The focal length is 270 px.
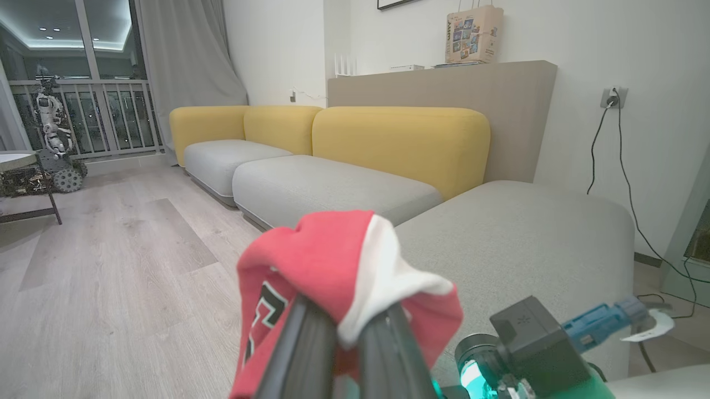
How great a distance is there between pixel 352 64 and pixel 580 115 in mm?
1683

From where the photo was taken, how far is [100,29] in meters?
2.698

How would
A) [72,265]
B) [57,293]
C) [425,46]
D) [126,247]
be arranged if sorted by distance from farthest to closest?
[425,46] → [126,247] → [72,265] → [57,293]

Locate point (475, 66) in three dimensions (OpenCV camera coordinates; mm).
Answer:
(606, -612, 1330)

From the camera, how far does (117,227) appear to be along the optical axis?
5.209 ft

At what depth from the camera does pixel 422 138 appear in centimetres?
131.6

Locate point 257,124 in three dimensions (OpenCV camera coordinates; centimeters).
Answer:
(-89.7, -61.8, 254.5)

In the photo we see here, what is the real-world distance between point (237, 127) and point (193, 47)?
1.213 meters

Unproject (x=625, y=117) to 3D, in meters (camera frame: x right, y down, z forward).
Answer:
(1.221, -0.326, 1.154)

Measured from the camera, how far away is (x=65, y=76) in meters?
2.582

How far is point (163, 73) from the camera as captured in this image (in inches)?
114.19

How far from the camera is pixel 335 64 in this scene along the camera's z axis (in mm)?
2235

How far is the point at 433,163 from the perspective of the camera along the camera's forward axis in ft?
4.253

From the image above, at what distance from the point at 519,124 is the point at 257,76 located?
2.759 m

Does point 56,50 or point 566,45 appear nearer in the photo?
point 566,45

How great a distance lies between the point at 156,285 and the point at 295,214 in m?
0.628

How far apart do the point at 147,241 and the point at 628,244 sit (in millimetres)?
2033

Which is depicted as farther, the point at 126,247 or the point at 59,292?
the point at 126,247

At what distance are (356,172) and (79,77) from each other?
10.811ft

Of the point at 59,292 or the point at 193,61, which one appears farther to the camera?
the point at 193,61

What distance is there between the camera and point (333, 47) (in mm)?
2191

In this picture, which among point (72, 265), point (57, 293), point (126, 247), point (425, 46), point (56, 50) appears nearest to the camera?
point (57, 293)

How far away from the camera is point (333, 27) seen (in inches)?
84.79
